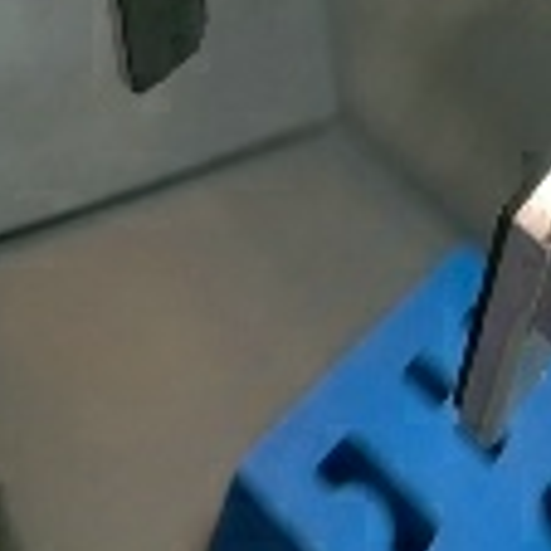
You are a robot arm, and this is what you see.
Q1. Along the viewing direction, how far away is the spot at pixel 129,153?
A1. I'd say 466 millimeters.

Q2. Please report the distance between the lens and the spot at pixel 402,538.
A2. Maybe 333 millimeters.

Q3. Please tell me the depth of the spot at pixel 163,236 as seen from the camera.
A3. Roughly 456 millimeters from the viewpoint.

